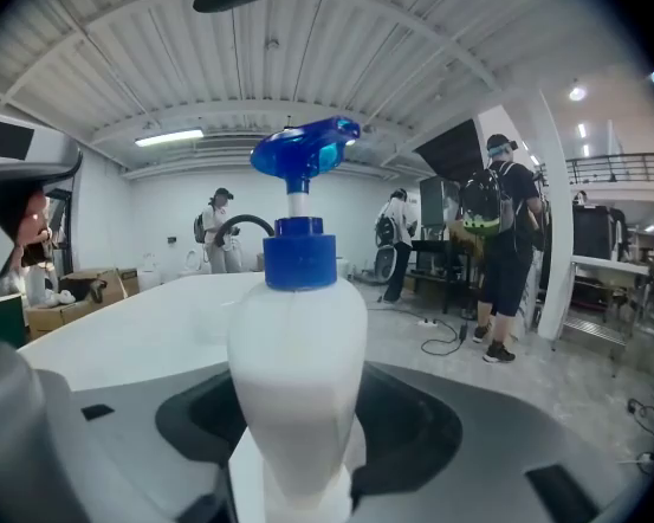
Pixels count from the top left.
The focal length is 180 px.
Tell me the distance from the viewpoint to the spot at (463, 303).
2.00 m

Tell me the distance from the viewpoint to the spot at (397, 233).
2.13 m

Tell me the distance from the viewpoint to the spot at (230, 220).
0.48 m

